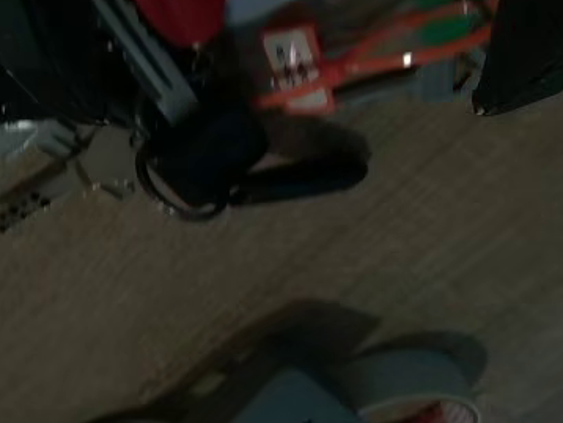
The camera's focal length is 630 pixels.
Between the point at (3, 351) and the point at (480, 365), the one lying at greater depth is the point at (480, 365).
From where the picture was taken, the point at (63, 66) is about 8.0 cm away.
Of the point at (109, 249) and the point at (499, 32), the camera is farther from the point at (109, 249).
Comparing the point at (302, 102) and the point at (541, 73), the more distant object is the point at (302, 102).
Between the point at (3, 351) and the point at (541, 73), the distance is 21.1 cm.
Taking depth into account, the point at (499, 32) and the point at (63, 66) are 6.8 cm apart.
